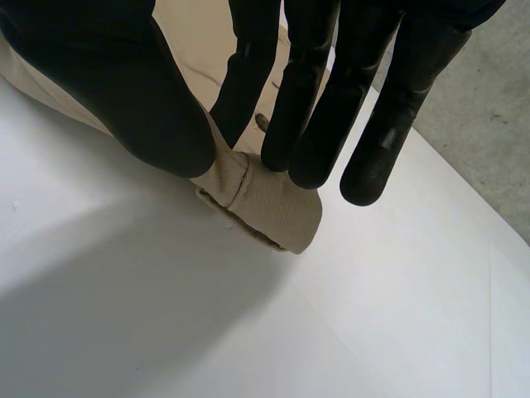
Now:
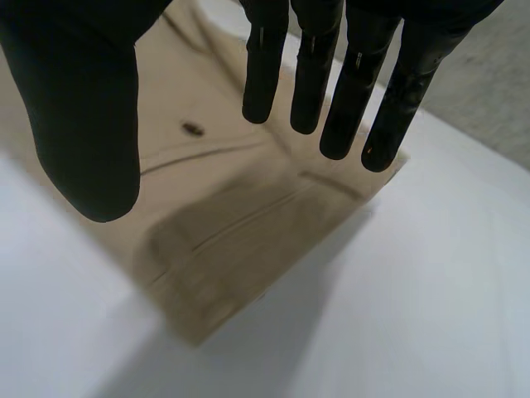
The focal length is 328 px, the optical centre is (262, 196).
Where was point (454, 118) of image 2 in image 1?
[465, 168]
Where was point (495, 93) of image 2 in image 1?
[512, 155]
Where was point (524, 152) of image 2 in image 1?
[524, 219]
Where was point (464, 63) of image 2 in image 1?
[490, 117]
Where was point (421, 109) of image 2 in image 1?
[436, 151]
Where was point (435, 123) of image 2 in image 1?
[447, 168]
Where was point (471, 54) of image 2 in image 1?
[500, 110]
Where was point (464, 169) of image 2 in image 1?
[468, 223]
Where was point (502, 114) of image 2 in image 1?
[513, 176]
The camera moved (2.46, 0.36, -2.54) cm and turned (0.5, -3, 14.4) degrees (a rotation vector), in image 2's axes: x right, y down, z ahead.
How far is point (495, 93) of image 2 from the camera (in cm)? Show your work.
In image 1: (512, 155)
Lens distortion: small
Without the rotation = (512, 155) rotated by (-0.5, 3, -14.4) degrees = (521, 91)
Shift in x = 521 - 495 = 26 px
Pixels from centre = 521 - 262 = 259 px
Depth = (focal length * move right - pixels from centre * move ahead) / shift = (328 * 2.46 - 259 * (-2.54)) / 26 = (806.88 - (-657.86)) / 26 = 1464.74 / 26 = 56.3 cm
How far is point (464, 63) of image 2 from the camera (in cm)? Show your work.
In image 1: (490, 117)
Lens distortion: small
Without the rotation = (490, 117) rotated by (-0.5, 3, -14.4) degrees = (488, 59)
Shift in x = 488 - 464 = 24 px
Pixels from centre = 488 - 262 = 226 px
Depth = (focal length * move right - pixels from centre * move ahead) / shift = (328 * 2.46 - 226 * (-2.54)) / 24 = (806.88 - (-574.04)) / 24 = 1380.92 / 24 = 57.5 cm
